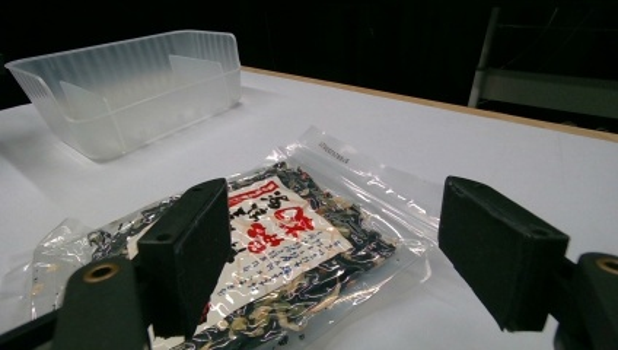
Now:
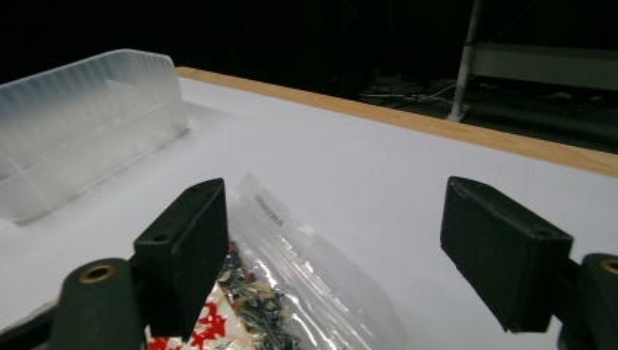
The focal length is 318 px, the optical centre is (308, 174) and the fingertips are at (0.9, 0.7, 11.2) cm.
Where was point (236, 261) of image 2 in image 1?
[312, 183]
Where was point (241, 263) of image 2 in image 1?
[316, 185]
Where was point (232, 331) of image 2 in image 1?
[320, 226]
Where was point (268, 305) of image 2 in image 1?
[350, 209]
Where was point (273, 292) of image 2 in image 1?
[352, 201]
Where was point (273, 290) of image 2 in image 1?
[352, 200]
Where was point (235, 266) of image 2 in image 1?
[312, 186]
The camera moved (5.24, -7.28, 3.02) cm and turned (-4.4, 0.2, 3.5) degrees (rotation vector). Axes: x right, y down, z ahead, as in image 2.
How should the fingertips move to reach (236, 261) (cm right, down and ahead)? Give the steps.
In image 1: (312, 183)
Lens distortion: small
Corrected for the turn = (312, 183) rotated by (4.4, -0.2, -3.5) degrees = (311, 158)
Shift in y = 158 - 261 = -103 px
Pixels from centre = 158 - 174 = -16 px
Depth = (focal length * move down - pixels from centre * move ahead) / shift = (318 * (-7.28) - (-16) * 3.02) / (-103) = (-2315.04 - (-48.32)) / (-103) = -2266.72 / (-103) = 22.0 cm
Right of the camera = (x - centre x) * depth / focal length = (236 - 308) * 22.0 / 318 = -5.0 cm
Down from the camera = (y - centre y) * depth / focal length = (261 - 174) * 22.0 / 318 = 6.0 cm
Offset = (right, down, depth) - fingertips = (-5.0, 6.0, 22.0) - (0.9, 0.7, 11.2) = (-5.9, 5.3, 10.8) cm
Between the fingers? no
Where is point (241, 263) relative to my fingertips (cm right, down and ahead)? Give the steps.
In image 1: (316, 185)
Lens distortion: small
Corrected for the turn = (316, 185) rotated by (4.4, -0.2, -3.5) degrees = (315, 160)
Shift in y = 160 - 263 = -103 px
Pixels from centre = 160 - 174 = -14 px
Depth = (focal length * move down - pixels from centre * move ahead) / shift = (318 * (-7.28) - (-14) * 3.02) / (-103) = (-2315.04 - (-42.28)) / (-103) = -2272.76 / (-103) = 22.1 cm
Right of the camera = (x - centre x) * depth / focal length = (241 - 308) * 22.1 / 318 = -4.7 cm
Down from the camera = (y - centre y) * depth / focal length = (263 - 174) * 22.1 / 318 = 6.2 cm
Offset = (right, down, depth) - fingertips = (-4.7, 6.2, 22.1) - (0.9, 0.7, 11.2) = (-5.6, 5.5, 10.9) cm
Between the fingers? no
